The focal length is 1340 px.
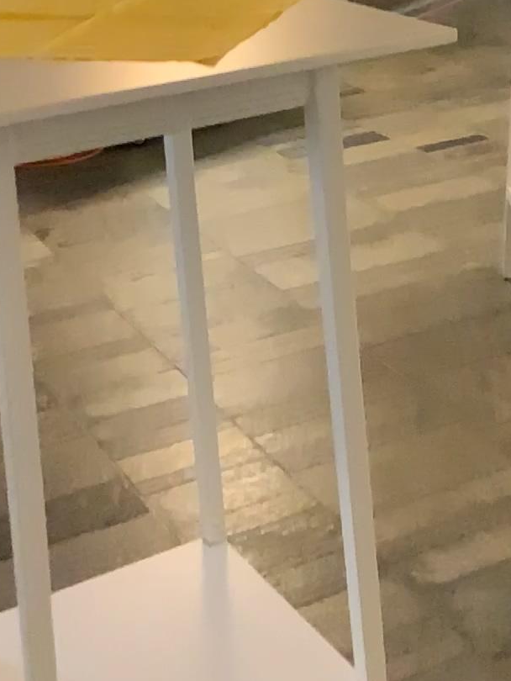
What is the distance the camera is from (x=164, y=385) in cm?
328

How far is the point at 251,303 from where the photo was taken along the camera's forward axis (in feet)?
12.4

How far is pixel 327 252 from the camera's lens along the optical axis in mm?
1557

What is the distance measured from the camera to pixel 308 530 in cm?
273

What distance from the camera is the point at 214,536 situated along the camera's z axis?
6.92ft

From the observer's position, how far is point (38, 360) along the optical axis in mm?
3501

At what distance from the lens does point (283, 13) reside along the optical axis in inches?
59.5

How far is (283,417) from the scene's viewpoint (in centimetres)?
315

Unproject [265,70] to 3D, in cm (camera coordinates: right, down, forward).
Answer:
(1, -27, 134)

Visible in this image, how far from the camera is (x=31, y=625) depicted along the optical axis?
1.47m
